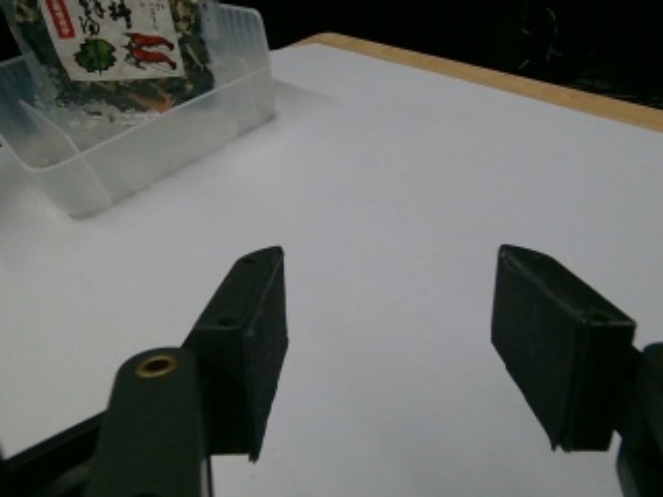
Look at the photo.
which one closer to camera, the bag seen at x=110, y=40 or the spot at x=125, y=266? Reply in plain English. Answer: Of the two, the bag seen at x=110, y=40 and the spot at x=125, y=266, the one nearest the camera is the spot at x=125, y=266.
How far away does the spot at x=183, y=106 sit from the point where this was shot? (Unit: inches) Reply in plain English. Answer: The range from the camera to the spot at x=183, y=106 is 14.8 inches.
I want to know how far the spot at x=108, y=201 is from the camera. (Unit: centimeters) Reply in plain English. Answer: Along the camera's viewing axis, the spot at x=108, y=201 is 36.6 centimeters out.
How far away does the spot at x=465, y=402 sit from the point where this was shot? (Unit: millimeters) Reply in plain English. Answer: The camera is separated from the spot at x=465, y=402 by 200 millimeters.
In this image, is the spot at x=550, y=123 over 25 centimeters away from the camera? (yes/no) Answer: yes
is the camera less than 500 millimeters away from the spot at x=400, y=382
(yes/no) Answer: yes
